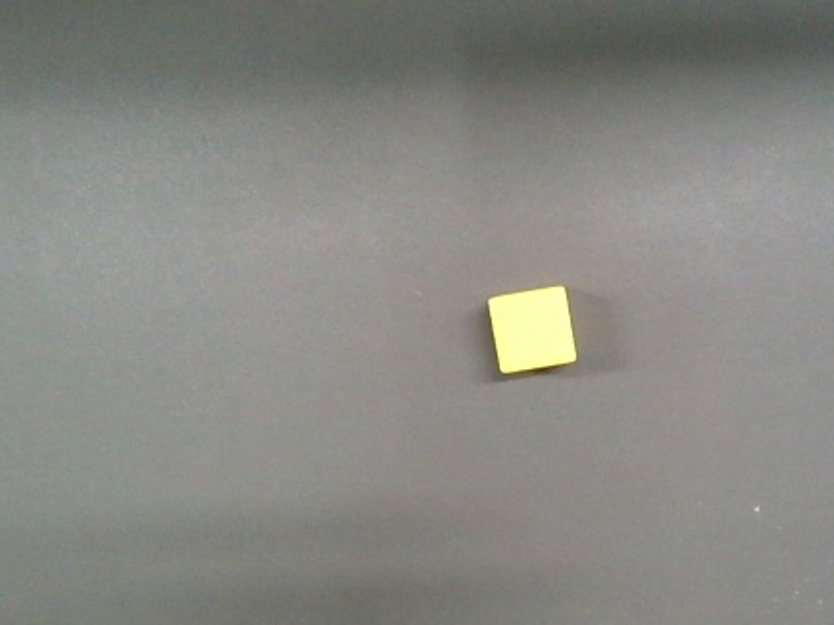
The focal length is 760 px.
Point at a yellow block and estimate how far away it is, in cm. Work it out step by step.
Position in the image: (534, 335)
Edge pixels: (526, 291), (539, 368)
Size in pixels = √((539 - 526)² + (368 - 291)²) = 78 px
True size ≈ 5.1 cm
Distance = focal length × true size / size in pixels = 760 × 5.1 / 78 = 49.7 cm
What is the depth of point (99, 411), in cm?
56.8
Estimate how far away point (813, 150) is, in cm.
52.2
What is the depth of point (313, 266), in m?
0.547
